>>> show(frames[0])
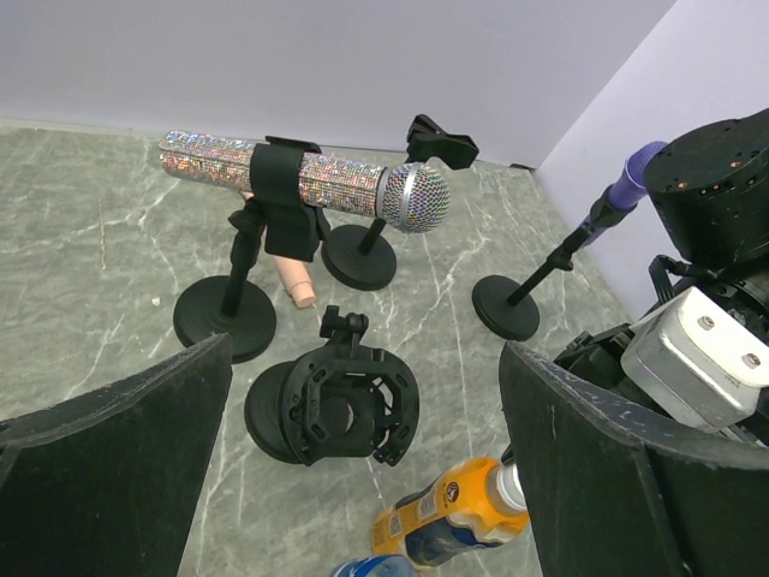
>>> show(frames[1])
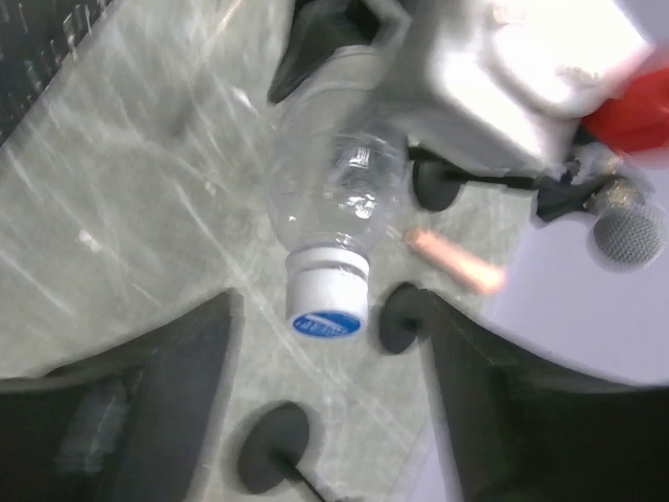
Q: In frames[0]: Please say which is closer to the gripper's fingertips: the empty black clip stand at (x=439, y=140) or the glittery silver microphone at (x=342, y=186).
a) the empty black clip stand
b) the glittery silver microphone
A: b)
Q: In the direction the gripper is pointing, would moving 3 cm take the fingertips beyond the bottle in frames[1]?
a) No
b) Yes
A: a)
